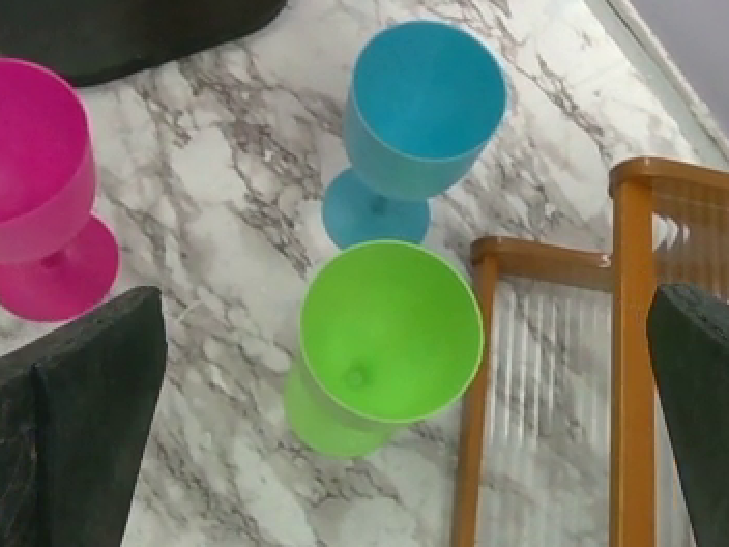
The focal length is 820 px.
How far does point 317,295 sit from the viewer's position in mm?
384

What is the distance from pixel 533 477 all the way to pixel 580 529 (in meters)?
0.043

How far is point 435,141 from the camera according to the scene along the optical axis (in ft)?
1.581

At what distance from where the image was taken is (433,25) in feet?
1.394

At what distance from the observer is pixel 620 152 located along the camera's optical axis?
614mm

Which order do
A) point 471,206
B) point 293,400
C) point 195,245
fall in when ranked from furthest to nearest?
point 471,206
point 195,245
point 293,400

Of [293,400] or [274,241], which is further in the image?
[274,241]

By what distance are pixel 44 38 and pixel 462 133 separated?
0.296 m

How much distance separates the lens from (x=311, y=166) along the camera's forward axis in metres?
0.570

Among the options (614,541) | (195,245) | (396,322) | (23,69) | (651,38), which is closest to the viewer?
(614,541)

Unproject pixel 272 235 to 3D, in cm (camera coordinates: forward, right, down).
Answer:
(54.9, -6.0, -2.6)

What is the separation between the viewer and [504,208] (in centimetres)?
58.3

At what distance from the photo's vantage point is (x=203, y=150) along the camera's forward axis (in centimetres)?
56.2

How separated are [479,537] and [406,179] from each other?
23.0 centimetres

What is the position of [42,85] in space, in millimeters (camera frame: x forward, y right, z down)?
(391, -150, -89)

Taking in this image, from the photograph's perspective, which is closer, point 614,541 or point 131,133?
point 614,541

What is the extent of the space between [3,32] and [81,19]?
0.050 meters

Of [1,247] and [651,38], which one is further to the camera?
[651,38]

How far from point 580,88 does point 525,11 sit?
8.1 cm

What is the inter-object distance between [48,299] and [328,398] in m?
0.232

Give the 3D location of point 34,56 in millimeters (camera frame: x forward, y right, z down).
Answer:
(547, -217, -143)

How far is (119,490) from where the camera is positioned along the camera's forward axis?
133 millimetres

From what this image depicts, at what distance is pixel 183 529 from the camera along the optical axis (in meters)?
0.486
